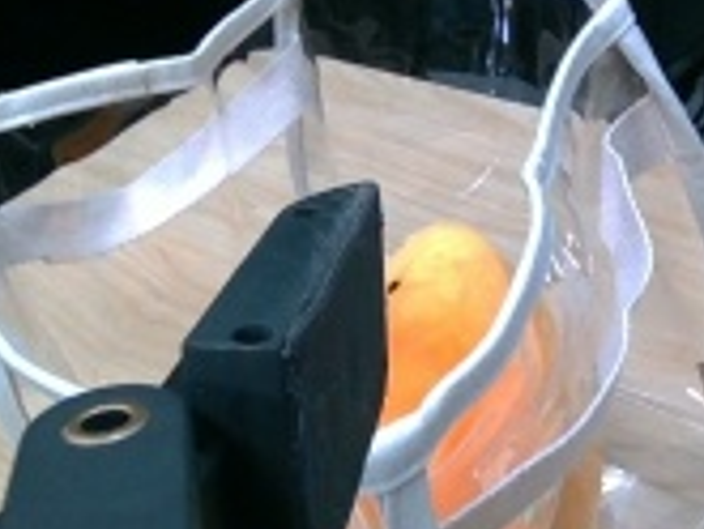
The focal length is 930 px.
From this vantage point, how far off is the bag wall at x=633, y=501?
It's roughly 37.6 cm from the lens.

Say how far the bag wall at x=633, y=501 is from the point at x=40, y=509.
Around 35.0 cm, point to point.

For my depth test, please say which of the point at x=317, y=2 and the point at x=650, y=14 is the farther object.
The point at x=650, y=14 lies farther out.

The point at x=693, y=420 is it farther from camera than the point at x=595, y=334? Write 1 for yes and 0 for no.
1

what's the gap in depth from the point at x=40, y=509 to the point at x=373, y=334
That's about 3.7 cm.

Any idea how far the point at x=373, y=334 is from the point at x=416, y=78?
Estimated: 33.2 cm.

How much distance separates the camera from the point at x=416, y=78?
42.1 cm from the camera.

